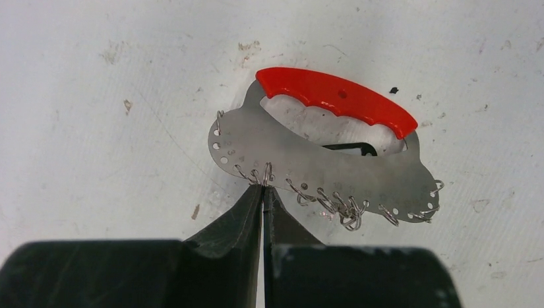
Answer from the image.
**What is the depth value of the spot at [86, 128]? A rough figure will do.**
About 21 centimeters from the camera.

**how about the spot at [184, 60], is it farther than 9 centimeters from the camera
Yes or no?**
Yes.

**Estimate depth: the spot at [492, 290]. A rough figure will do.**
Roughly 22 centimeters.

